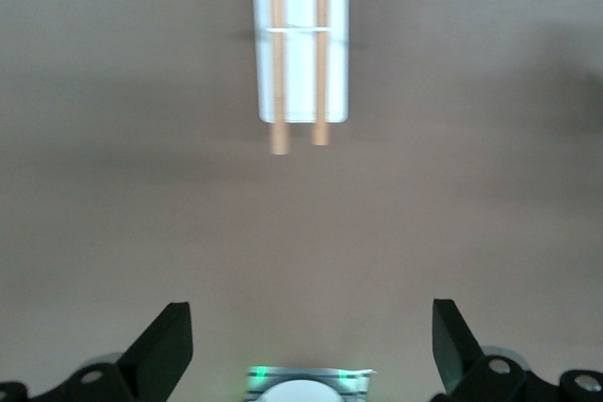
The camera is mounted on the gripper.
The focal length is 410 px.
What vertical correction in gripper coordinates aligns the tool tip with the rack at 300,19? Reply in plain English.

The gripper's vertical error to the rack at 300,19, expressed in its own frame, is 19.3 centimetres up.

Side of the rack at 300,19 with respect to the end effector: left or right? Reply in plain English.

Aligning the TCP with the rack at 300,19 requires a shift to the left.

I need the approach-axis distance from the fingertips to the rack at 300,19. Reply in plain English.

The axial distance from the jaws to the rack at 300,19 is 33.9 centimetres.

